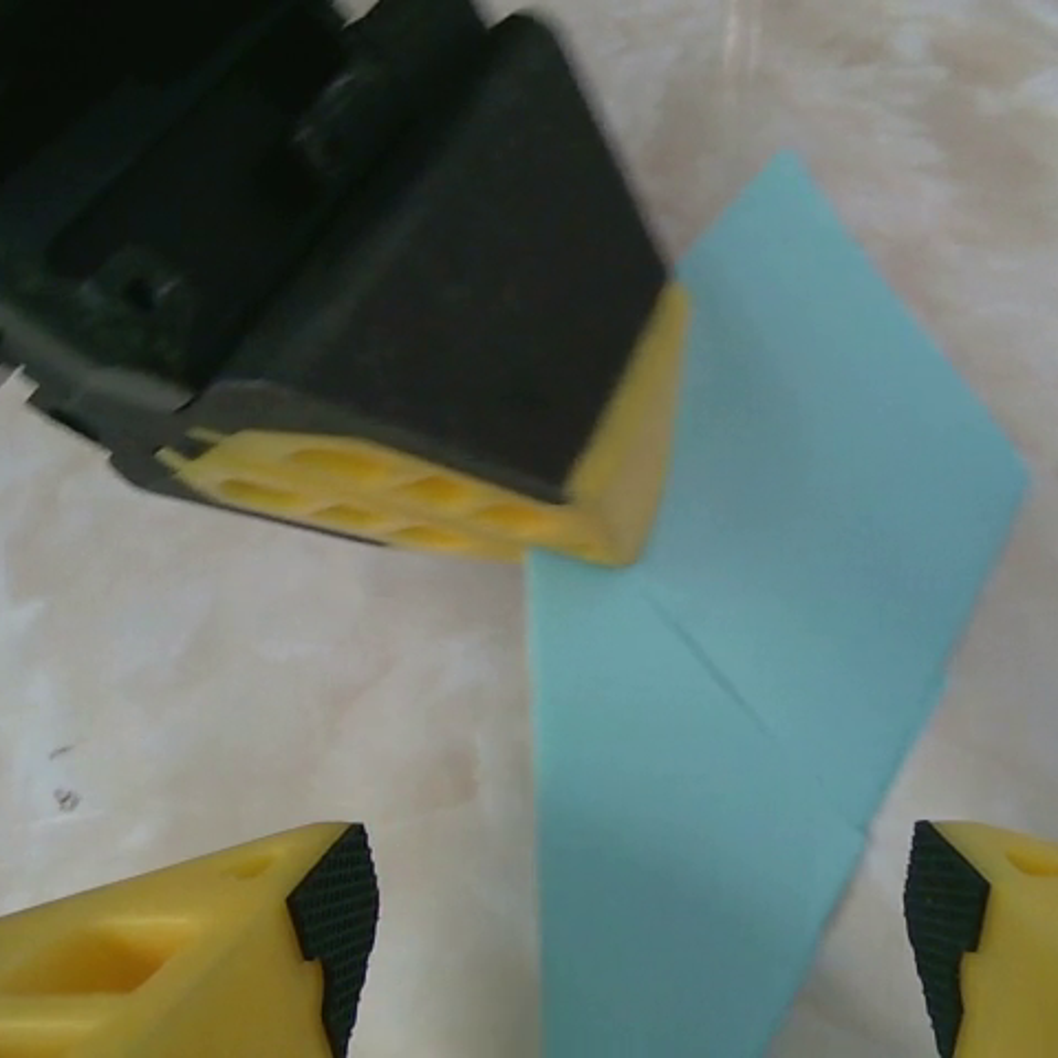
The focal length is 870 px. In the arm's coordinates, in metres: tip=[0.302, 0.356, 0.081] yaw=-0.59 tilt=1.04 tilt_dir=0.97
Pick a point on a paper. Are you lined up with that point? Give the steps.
Paper: pixel (666, 948)
Spot straight below the gripper: (639, 952)
Gap right in the picture ~ 0.004 m
Gap up in the picture ~ 0.001 m
Picture right, in the arm's axes = (cos(yaw), sin(yaw)) = (cos(-0.59), sin(-0.59)) = (0.831, -0.556)
Picture up, in the arm's axes = (-sin(yaw), cos(yaw)) = (0.556, 0.831)
Move = gap right * picture right + gap up * picture up = 0.004 * (0.831, -0.556) + 0.001 * (0.556, 0.831) = (0.004, -0.001) m
Goal = tip + move = (0.302, 0.356) + (0.004, -0.001) = (0.306, 0.355) m
Distance to move = sqrt(0.004**2 + (-0.001)**2) = 0.004 m
Lined up (within 0.02 m)? 0.004 < 0.02, so yes
